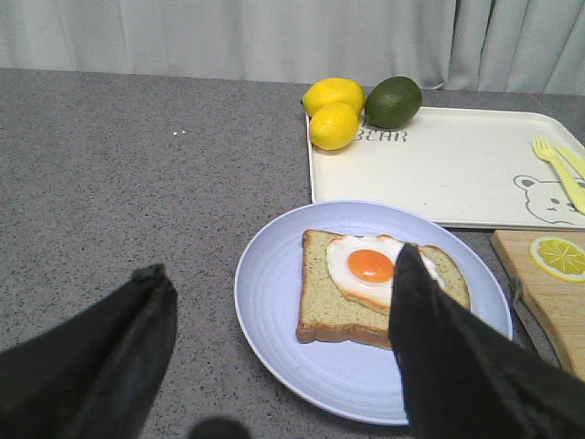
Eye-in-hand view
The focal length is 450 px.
**Question:** Would the green fruit near (395, 100) need a longer hook than the bread near (330, 317) to pull it in to the camera?
**Answer:** yes

**Question:** A card covers exactly one half of the image, left or right. Which half must it be if the green fruit near (395, 100) is hidden?
**Answer:** right

